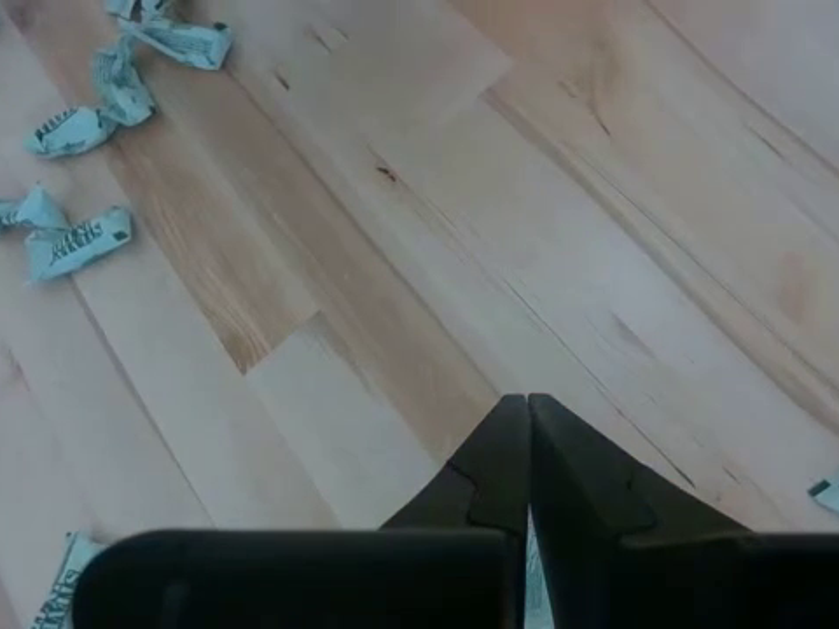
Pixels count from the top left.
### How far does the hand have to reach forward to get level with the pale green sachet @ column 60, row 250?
16.3 cm more.

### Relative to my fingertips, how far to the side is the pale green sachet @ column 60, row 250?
For the pale green sachet @ column 60, row 250: 20.5 cm to the left.

